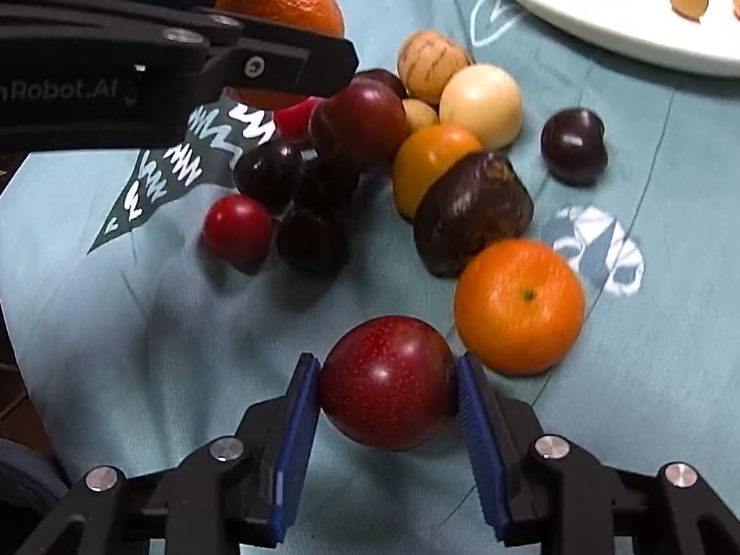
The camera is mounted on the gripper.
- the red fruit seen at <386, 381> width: 1.4 inches
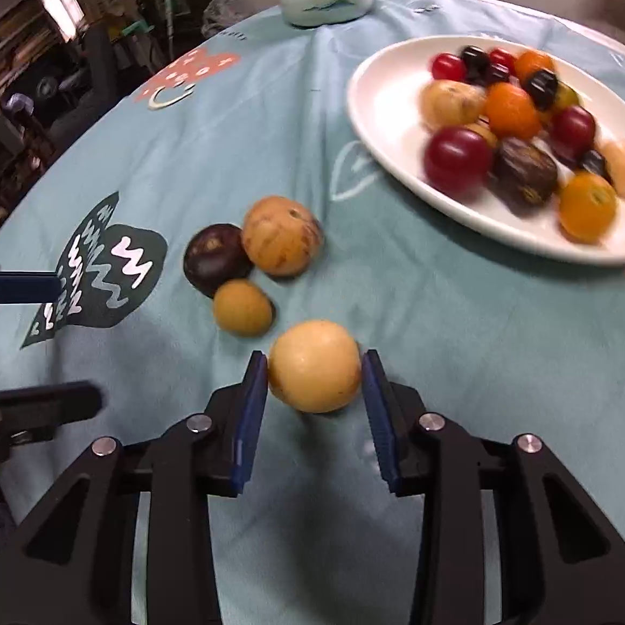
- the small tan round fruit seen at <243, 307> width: 1.2 inches
